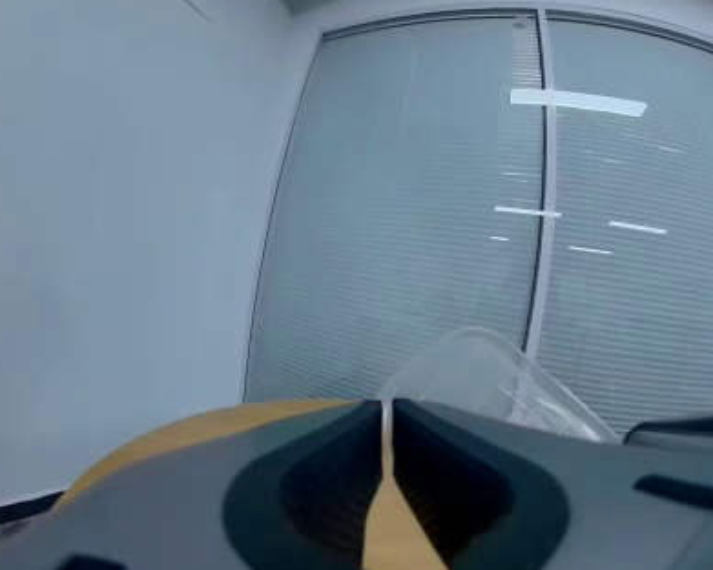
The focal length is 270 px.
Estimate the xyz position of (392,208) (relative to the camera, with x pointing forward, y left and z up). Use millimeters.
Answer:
(919, -124, 265)

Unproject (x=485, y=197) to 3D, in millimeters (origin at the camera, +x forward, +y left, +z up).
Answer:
(796, -413, 281)

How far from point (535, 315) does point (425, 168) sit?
1.973ft

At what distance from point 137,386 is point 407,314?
991 mm

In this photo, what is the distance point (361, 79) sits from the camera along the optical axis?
1.002 meters

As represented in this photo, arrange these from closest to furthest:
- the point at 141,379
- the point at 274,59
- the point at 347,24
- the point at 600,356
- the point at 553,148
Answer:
the point at 600,356, the point at 553,148, the point at 141,379, the point at 347,24, the point at 274,59

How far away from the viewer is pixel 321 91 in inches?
42.40

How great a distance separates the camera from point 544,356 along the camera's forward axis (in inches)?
27.59

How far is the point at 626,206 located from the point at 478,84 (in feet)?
2.209

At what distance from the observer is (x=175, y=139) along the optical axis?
2.817 ft

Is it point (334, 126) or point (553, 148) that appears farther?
point (334, 126)

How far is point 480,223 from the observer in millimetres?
801

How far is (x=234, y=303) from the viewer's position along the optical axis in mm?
1123

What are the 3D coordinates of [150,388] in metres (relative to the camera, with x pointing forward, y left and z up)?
(0.879, 0.764, -0.387)

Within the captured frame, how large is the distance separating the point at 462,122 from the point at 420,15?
638 mm

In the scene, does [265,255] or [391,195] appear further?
[265,255]

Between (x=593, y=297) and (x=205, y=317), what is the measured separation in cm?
137.9

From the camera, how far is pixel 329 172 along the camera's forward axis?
103.1cm

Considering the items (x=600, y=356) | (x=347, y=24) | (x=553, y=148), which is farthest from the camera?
(x=347, y=24)

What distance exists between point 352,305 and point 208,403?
29.34 inches

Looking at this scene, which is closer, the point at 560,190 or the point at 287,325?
the point at 560,190

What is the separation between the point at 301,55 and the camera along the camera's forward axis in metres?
1.119

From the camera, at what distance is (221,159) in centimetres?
104.1
